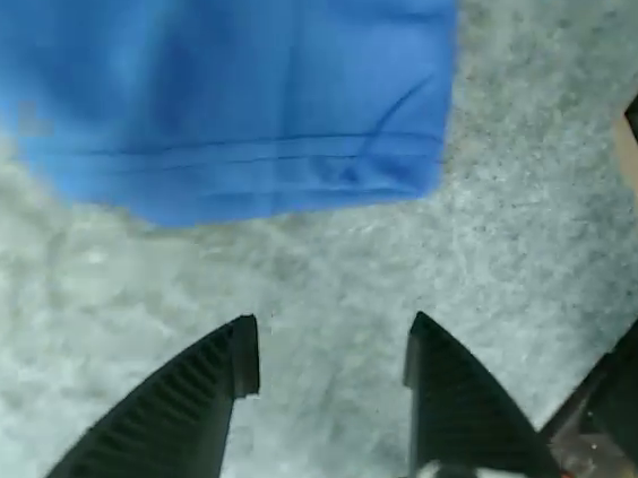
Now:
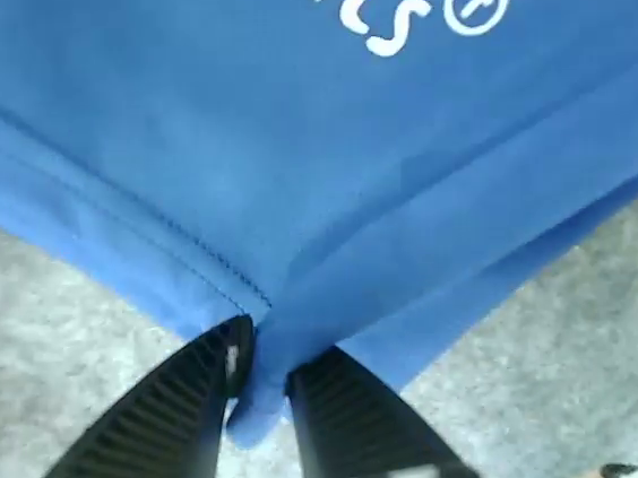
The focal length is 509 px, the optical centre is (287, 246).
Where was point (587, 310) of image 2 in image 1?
hidden
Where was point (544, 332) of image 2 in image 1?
hidden
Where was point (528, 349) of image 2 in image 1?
hidden
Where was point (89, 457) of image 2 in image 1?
on the gripper
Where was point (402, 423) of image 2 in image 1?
on the gripper
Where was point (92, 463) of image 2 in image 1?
on the gripper
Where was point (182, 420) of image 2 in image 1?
on the gripper
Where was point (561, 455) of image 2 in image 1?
out of view
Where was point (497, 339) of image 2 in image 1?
hidden
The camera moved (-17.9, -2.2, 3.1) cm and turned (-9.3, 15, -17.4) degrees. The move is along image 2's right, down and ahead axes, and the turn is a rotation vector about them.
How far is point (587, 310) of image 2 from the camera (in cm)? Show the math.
In image 1: hidden, so can't triangulate
Estimated depth ≈ 16.0 cm
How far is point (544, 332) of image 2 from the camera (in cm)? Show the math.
In image 1: hidden, so can't triangulate
Estimated depth ≈ 16.2 cm
